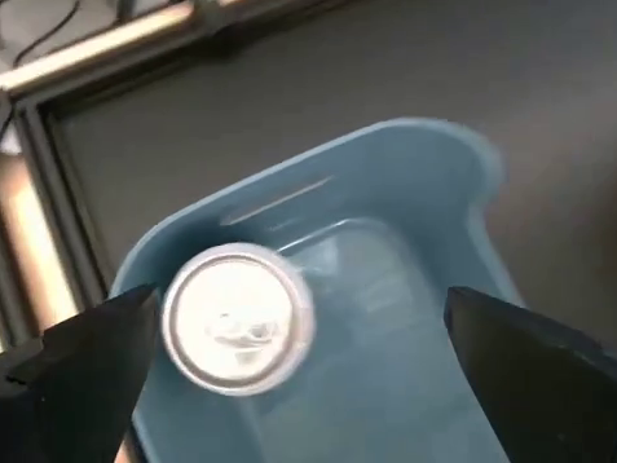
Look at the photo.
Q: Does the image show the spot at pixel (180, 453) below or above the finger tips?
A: below
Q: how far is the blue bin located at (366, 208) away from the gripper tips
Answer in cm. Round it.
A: approx. 19 centimetres
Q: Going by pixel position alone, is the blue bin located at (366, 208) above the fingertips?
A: yes
